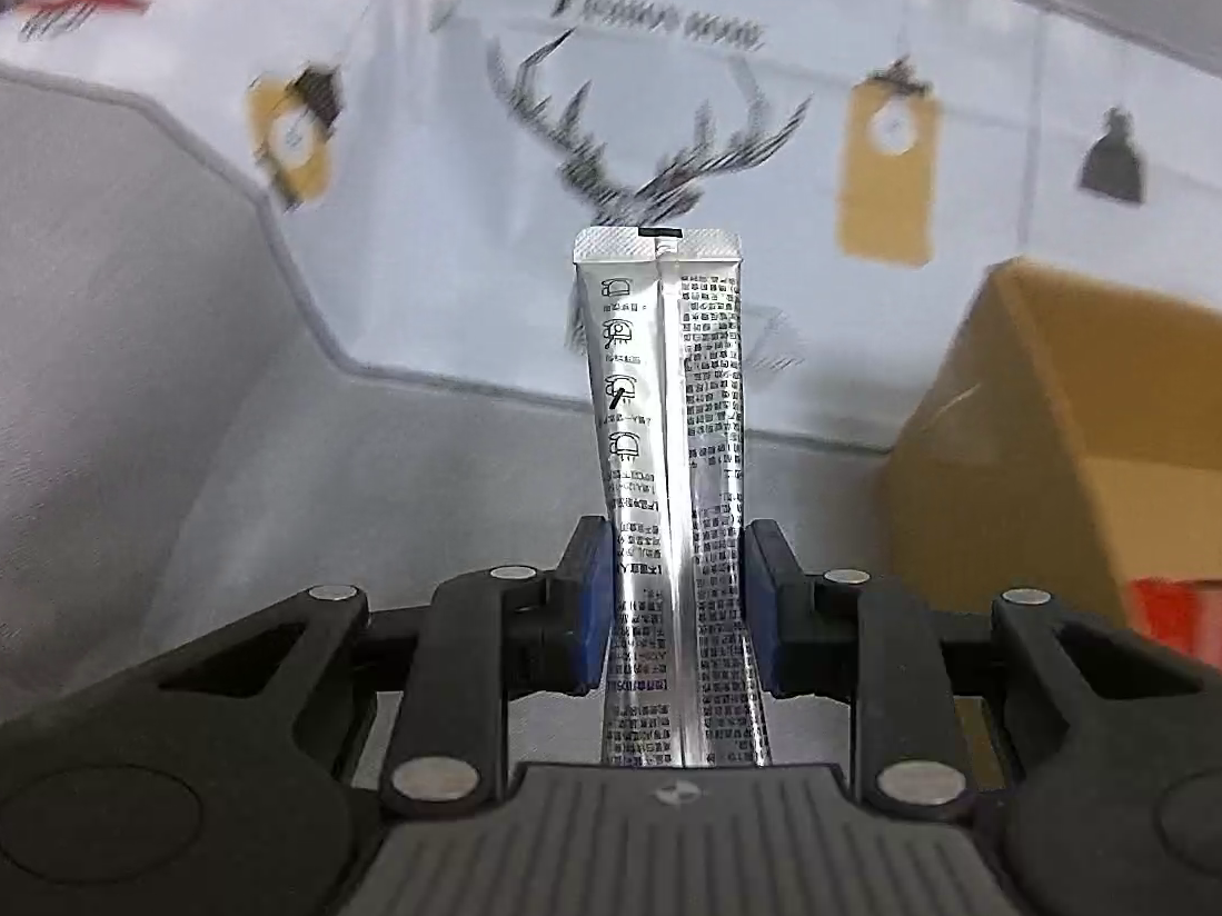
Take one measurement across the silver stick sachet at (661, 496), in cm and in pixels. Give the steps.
Actual size ≈ 2.7 cm
Endpoints: (604, 499), (744, 492)
Apparent size = √((744 - 604)² + (499 - 492)²) = 140 px
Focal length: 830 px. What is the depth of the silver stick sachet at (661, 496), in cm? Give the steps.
Distance from the camera = focal length × actual size / apparent size = 830 × 2.7 / 140 = 16.0 cm
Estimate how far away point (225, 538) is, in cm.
28.9
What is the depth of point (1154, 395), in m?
0.38
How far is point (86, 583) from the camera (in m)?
0.20
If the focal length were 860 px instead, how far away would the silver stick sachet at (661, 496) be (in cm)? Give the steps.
Distance from the camera = focal length × actual size / apparent size = 860 × 2.7 / 140 = 16.6 cm
